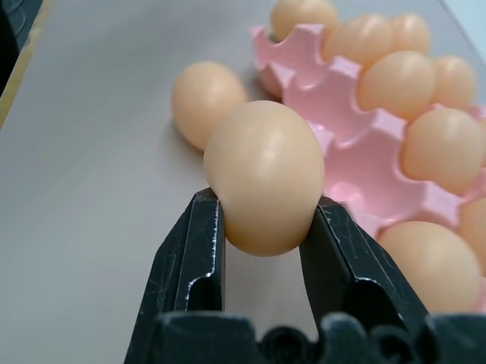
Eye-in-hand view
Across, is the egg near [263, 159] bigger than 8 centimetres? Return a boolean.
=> false
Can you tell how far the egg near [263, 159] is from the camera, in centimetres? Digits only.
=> 7.8
